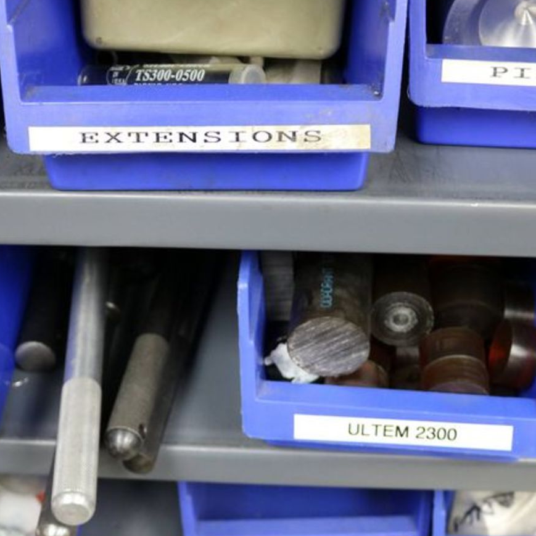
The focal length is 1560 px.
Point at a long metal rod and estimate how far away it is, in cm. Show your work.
Location: (81, 395)
Edges: (72, 525), (93, 248)
Apparent size = √((93 − 72)² + (525 − 248)²) = 278 px
True size ≈ 11.3 cm
Distance from the camera = focal length × true size ÷ apparent size = 1560 × 11.3 ÷ 278 = 63.4 cm
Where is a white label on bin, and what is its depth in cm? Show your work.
Location: (200, 139)
Edges: (29, 139), (368, 137)
Apparent size = √((368 − 29)² + (139 − 137)²) = 339 px
True size ≈ 12.3 cm
Distance from the camera = focal length × true size ÷ apparent size = 1560 × 12.3 ÷ 339 = 56.6 cm
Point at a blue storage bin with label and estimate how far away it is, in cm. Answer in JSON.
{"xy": [414, 408], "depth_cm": 63.2}
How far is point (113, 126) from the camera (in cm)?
56.5
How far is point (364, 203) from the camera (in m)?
0.583
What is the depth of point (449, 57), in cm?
57.5
